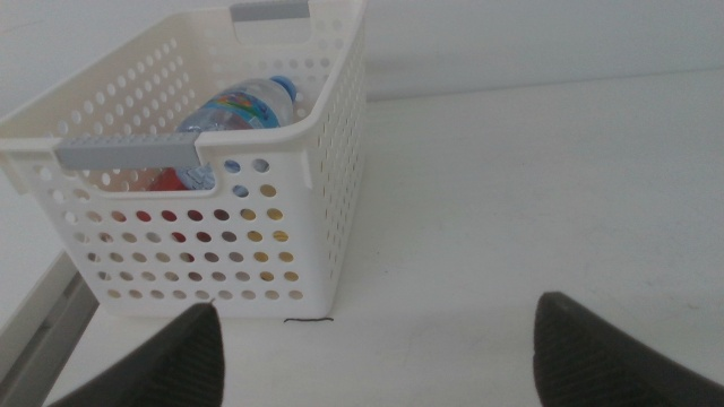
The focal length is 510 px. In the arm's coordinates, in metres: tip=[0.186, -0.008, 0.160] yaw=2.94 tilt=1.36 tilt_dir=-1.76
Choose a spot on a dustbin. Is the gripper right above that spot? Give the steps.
Dustbin: pixel (322, 180)
Where the gripper would land: below the picture
Error right in the picture ≈ -0.029 m
Error up in the picture ≈ 0.161 m
Picture right, in the arm's axes = (cos(yaw), sin(yaw)) = (cos(2.94), sin(2.94)) = (-0.980, 0.200)
Picture up, in the arm's axes = (-sin(yaw), cos(yaw)) = (-0.200, -0.980)
Move = error right * picture right + error up * picture up = -0.029 * (-0.980, 0.200) + 0.161 * (-0.200, -0.980) = (-0.004, -0.164) m
Goal = tip + move = (0.186, -0.008) + (-0.004, -0.164) = (0.182, -0.172) m
Distance to move = sqrt((-0.004)^2 + (-0.164)^2) = 0.164 m
Lined up (within 0.02 m)? 0.164 >= 0.02, so no
